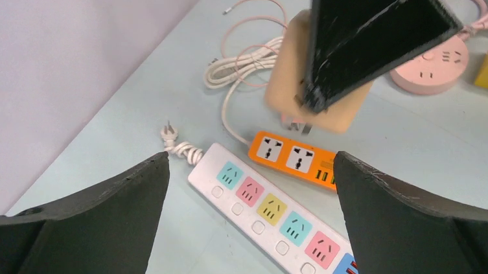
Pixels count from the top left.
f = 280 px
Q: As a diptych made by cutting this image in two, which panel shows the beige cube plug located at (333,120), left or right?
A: right
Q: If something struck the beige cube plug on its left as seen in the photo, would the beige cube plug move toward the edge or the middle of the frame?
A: the edge
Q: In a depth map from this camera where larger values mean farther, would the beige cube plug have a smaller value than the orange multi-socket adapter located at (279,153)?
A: yes
